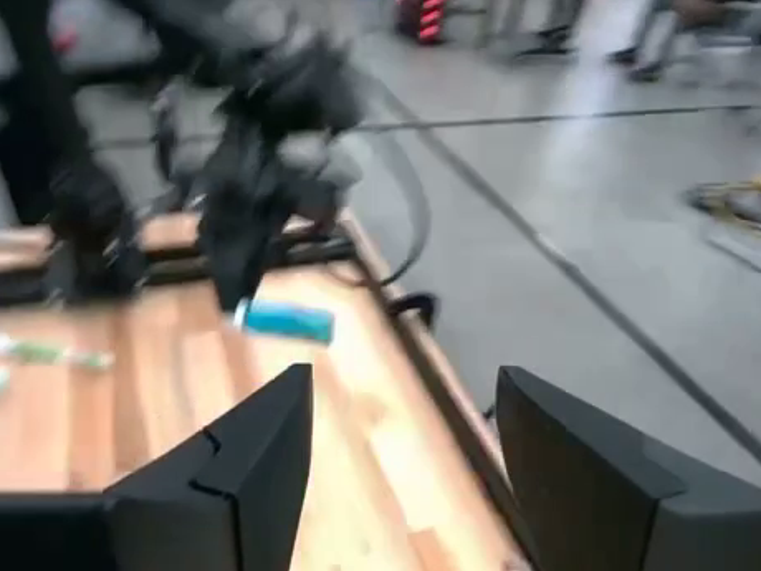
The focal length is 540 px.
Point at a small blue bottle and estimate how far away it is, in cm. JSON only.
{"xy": [278, 318], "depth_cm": 41.9}
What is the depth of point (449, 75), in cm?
441.4
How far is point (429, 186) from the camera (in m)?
2.89
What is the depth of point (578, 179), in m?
3.20
